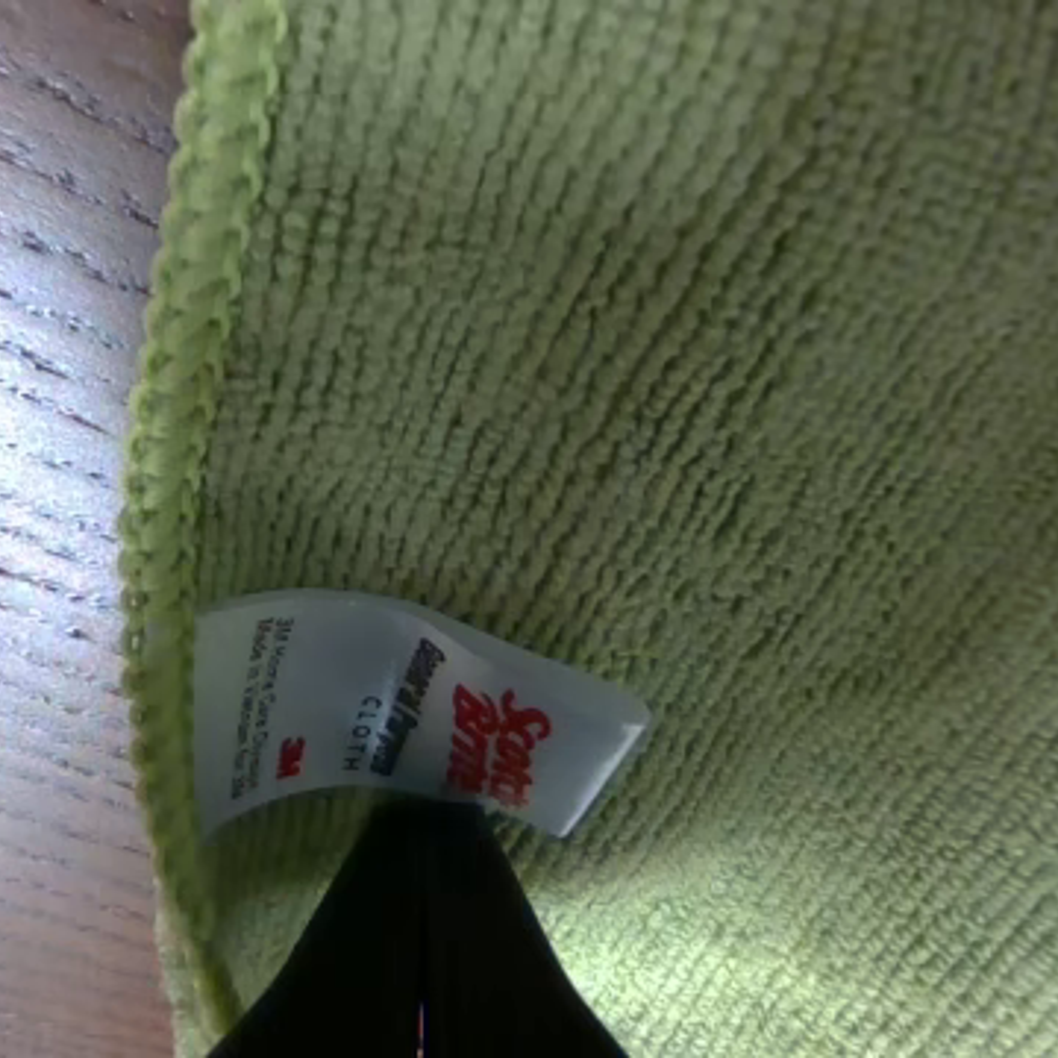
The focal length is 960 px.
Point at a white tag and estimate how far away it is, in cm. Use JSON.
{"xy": [360, 692], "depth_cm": 8.1}
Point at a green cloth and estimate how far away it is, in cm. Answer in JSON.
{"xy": [759, 339], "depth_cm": 6.5}
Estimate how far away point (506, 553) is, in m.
0.074
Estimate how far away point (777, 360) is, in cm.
6.6
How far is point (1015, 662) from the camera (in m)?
0.078
